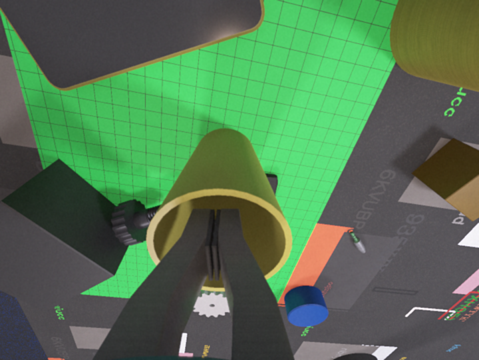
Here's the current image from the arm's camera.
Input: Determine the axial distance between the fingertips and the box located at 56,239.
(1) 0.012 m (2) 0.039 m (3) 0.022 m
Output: (3)
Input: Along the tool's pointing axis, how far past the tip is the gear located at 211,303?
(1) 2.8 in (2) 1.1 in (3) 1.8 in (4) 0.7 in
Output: (1)
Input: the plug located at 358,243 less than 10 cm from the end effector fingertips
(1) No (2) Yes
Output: (1)
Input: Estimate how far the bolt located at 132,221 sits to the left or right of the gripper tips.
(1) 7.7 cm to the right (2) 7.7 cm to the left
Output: (2)
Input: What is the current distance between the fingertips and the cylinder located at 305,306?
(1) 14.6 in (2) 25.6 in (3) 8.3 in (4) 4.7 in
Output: (3)
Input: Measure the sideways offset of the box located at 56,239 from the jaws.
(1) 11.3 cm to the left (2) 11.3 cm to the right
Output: (1)
